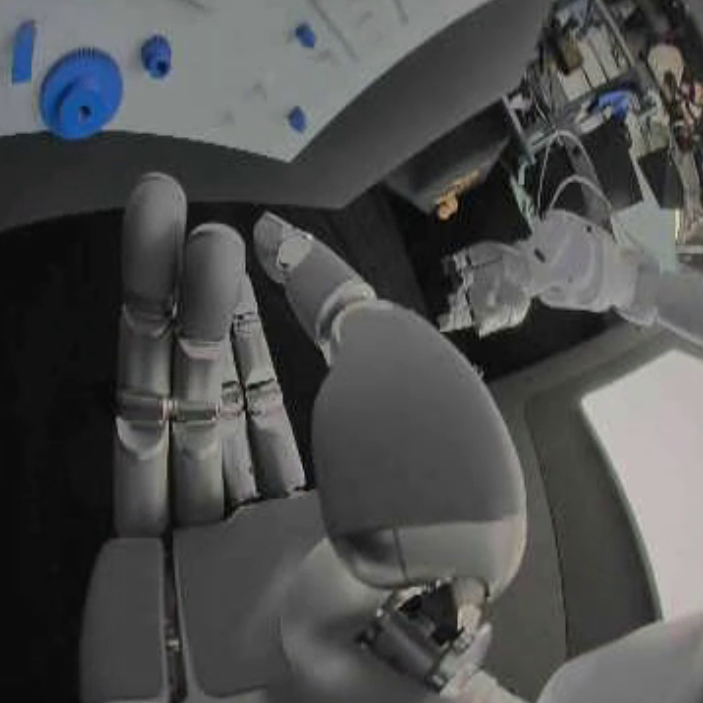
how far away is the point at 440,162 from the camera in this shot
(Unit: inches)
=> 46.8 inches
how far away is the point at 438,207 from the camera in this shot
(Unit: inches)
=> 74.3 inches
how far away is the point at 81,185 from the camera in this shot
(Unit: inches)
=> 5.6 inches
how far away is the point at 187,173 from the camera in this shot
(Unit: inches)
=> 9.8 inches
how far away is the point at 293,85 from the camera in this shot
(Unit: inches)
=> 8.6 inches
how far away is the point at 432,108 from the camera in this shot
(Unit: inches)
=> 17.0 inches
